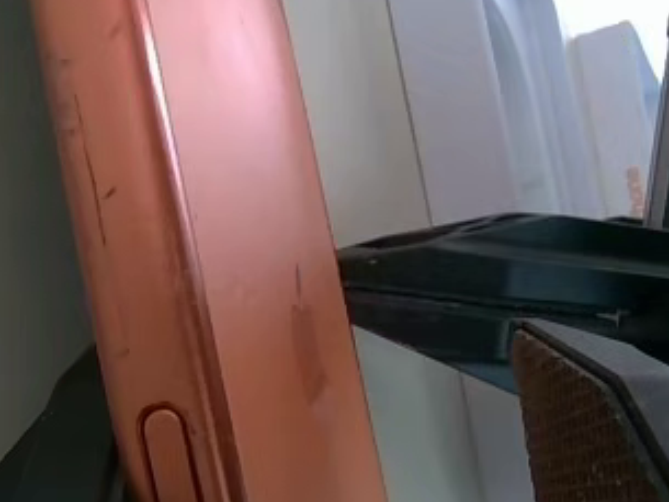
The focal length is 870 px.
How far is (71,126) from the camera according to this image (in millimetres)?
71

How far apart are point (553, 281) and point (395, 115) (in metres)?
0.088

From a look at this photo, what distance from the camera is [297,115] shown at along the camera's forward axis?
145 millimetres

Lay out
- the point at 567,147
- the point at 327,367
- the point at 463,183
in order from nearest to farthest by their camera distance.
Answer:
the point at 327,367 → the point at 463,183 → the point at 567,147

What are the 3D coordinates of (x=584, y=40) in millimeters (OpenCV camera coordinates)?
(118, -100, 421)

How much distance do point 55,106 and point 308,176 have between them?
7.1 cm

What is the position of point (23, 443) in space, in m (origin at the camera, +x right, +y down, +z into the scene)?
(-0.026, 0.016, 0.069)

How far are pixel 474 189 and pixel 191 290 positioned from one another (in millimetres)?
169

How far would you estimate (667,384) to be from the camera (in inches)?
3.03

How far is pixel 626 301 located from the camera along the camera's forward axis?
15.6 cm

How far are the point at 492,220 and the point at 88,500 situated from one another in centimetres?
10.1

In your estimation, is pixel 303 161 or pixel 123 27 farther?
pixel 303 161

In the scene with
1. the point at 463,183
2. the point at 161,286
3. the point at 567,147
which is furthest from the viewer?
the point at 567,147

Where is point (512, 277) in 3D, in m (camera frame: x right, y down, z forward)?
(0.029, 0.004, 0.146)

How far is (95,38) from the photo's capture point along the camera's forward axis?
0.232 ft

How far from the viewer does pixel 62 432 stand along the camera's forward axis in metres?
0.069

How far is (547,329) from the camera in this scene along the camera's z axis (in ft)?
0.316

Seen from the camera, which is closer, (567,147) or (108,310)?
(108,310)

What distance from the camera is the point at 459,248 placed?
14.4 centimetres

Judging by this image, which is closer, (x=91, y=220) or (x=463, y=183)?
(x=91, y=220)

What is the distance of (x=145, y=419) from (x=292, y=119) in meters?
0.081

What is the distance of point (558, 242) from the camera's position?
5.97 inches
